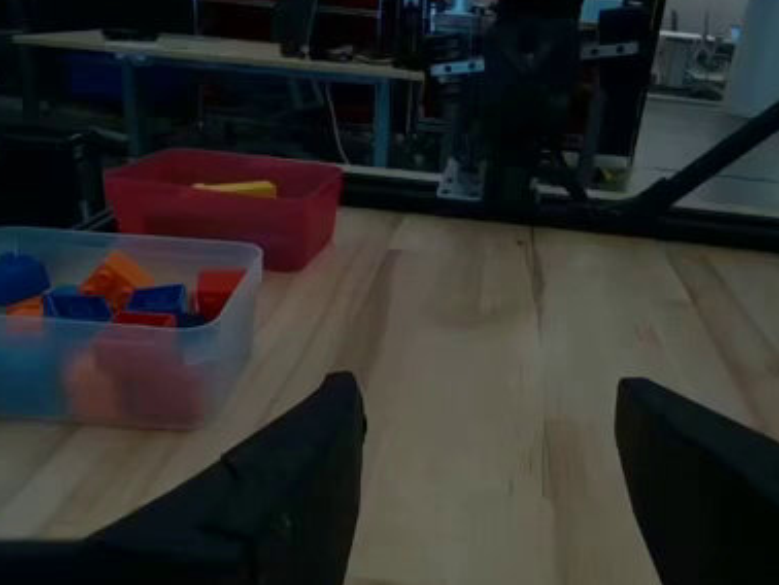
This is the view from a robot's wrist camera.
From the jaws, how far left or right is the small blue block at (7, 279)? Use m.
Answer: left: 0.281 meters
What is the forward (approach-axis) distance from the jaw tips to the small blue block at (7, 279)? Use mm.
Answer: 294 millimeters
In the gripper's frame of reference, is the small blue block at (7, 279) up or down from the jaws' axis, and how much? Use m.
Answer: down: 0.075 meters
